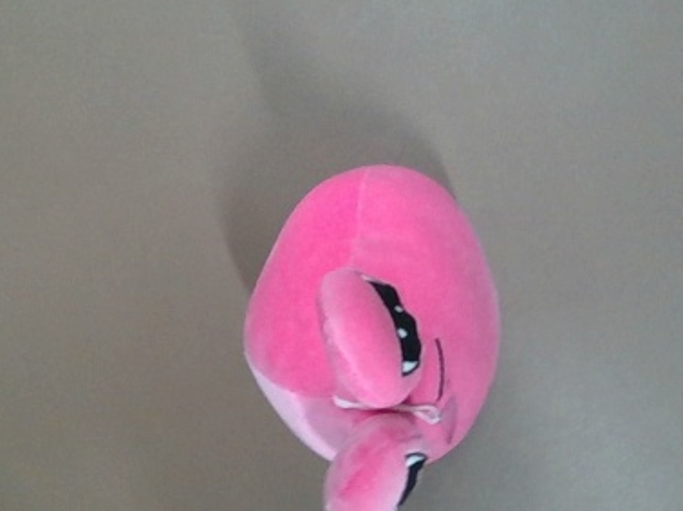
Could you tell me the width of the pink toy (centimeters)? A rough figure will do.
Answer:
~14 cm.
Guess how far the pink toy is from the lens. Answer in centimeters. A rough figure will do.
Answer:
~28 cm.
